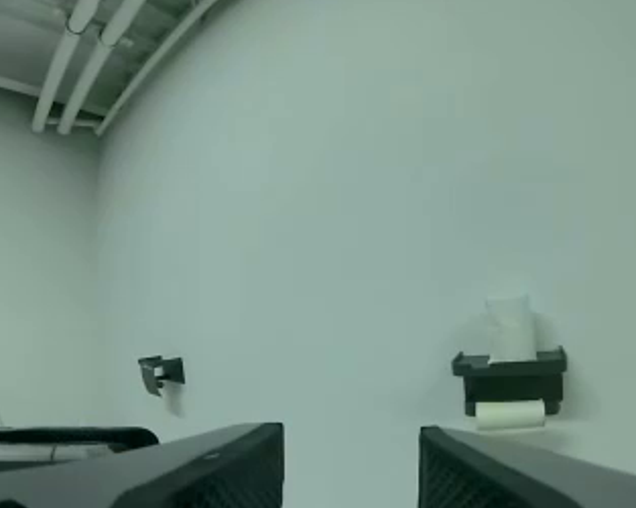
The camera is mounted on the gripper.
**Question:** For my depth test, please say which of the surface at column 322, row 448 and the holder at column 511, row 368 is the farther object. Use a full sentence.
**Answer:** Between the surface at column 322, row 448 and the holder at column 511, row 368, the greater distance from the camera belongs to the surface at column 322, row 448.

